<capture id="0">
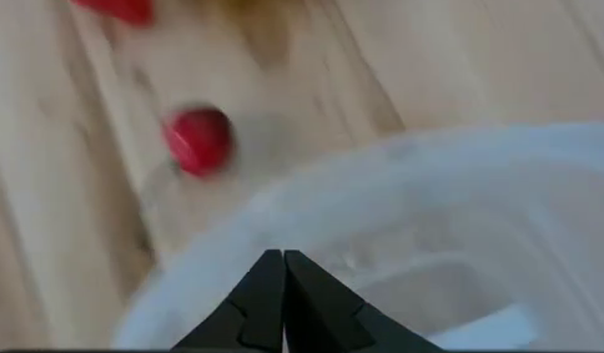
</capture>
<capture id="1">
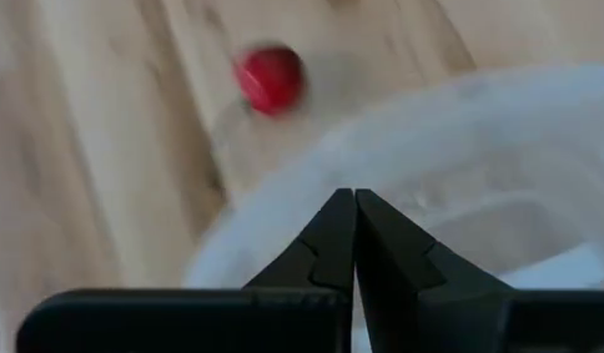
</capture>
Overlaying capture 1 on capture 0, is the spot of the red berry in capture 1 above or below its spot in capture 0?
above
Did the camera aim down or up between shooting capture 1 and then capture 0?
up
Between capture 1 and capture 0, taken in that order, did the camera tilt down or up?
up
